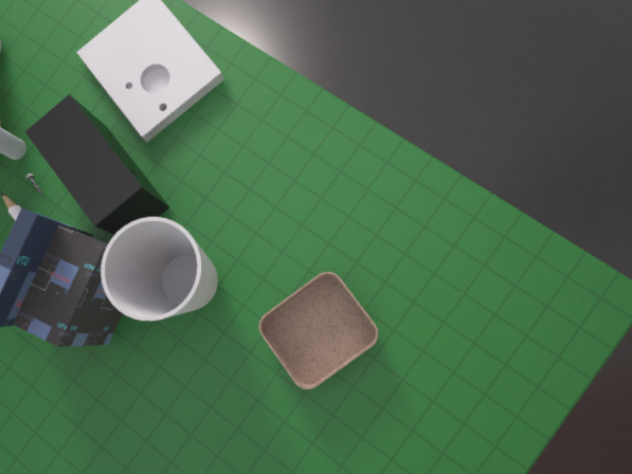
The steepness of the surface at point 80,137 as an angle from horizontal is 0 deg.
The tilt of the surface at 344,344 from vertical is 90 deg.
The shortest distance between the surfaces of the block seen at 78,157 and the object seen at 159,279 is 0.032 m.
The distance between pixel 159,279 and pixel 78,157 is 0.124 m.
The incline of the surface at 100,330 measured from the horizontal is 90 deg.
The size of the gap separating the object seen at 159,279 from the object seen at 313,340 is 0.050 m.
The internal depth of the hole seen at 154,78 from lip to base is 0.007 m.
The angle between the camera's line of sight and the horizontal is 78 deg.
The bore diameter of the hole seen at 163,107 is 0.008 m.
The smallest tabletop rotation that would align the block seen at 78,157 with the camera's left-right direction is 51 deg.
